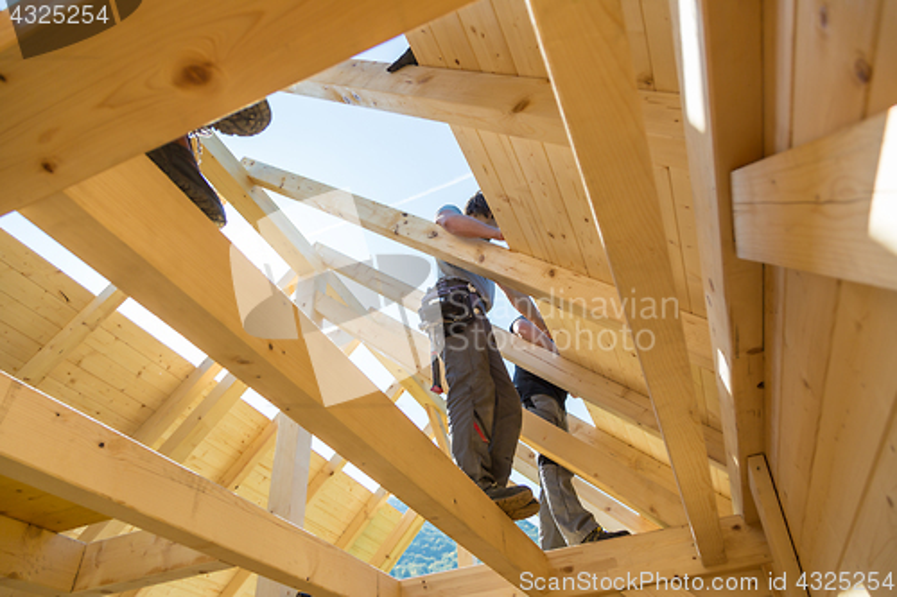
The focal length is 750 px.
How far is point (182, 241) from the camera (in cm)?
141.5
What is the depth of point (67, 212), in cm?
127.7
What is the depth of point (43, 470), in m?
1.752
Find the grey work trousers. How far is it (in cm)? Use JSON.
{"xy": [481, 406], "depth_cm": 299.3}
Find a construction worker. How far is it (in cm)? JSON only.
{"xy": [479, 368], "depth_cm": 310.7}
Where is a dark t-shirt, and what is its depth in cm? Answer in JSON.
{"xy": [535, 384], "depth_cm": 468.3}
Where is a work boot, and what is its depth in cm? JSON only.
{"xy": [189, 178], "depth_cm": 224.7}
